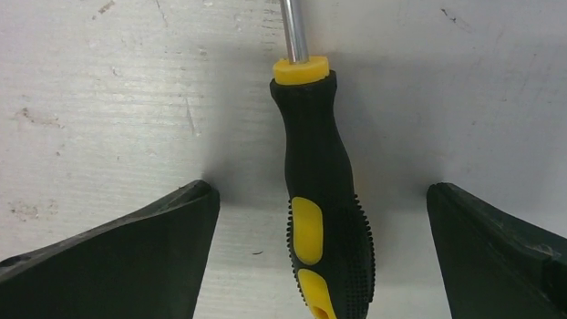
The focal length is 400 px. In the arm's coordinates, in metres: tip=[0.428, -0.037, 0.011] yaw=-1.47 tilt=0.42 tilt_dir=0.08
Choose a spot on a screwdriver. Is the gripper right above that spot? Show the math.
Screwdriver: at (328, 227)
Spot straight below the gripper: (321, 188)
Gap right in the image: about 0.002 m
Gap up in the image: about 0.002 m
Image right, in the arm's axes = (cos(yaw), sin(yaw)) = (cos(-1.47), sin(-1.47)) = (0.101, -0.995)
Image up, in the arm's axes = (-sin(yaw), cos(yaw)) = (0.995, 0.101)
Move = gap right * image right + gap up * image up = 0.002 * (0.101, -0.995) + 0.002 * (0.995, 0.101) = (0.002, -0.002) m
New position = tip + move = (0.428, -0.037) + (0.002, -0.002) = (0.430, -0.039) m
Distance to move = sqrt(0.002^2 + (-0.002)^2) = 0.003 m
Lined up (within 0.02 m)? 0.003 < 0.02, so yes
